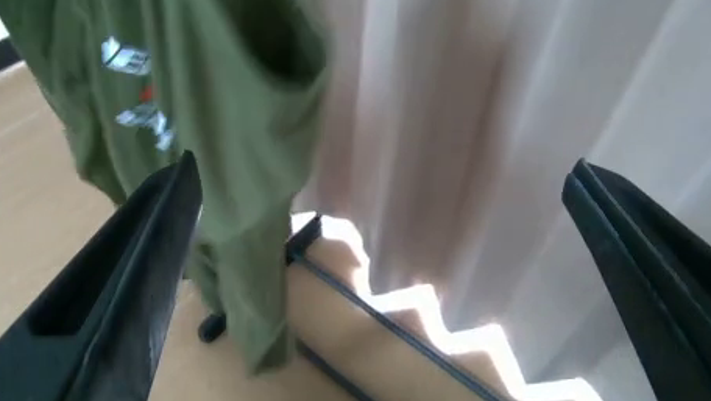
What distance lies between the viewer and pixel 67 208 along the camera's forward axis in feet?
3.935

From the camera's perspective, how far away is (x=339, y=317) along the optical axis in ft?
3.384

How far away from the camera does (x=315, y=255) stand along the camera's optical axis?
111.7cm

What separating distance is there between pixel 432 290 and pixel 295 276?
0.969 feet

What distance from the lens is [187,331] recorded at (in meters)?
1.010

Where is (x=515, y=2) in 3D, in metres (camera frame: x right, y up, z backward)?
(0.176, 0.218, -0.557)

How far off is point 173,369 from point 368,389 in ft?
1.238

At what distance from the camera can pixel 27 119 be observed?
1370 millimetres

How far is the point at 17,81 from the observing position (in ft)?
4.782

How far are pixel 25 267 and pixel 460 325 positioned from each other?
95.8 cm

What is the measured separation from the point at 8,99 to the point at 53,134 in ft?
0.725

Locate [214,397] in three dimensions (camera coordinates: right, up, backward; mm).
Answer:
(-264, -368, -942)

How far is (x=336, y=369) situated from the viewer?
967mm

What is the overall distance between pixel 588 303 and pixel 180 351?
0.748 meters

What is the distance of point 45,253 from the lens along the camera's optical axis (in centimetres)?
112.7

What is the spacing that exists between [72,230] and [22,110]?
1.567 feet

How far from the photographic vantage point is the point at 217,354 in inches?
38.76

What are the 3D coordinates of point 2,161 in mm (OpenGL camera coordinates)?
(-910, 101, -1281)
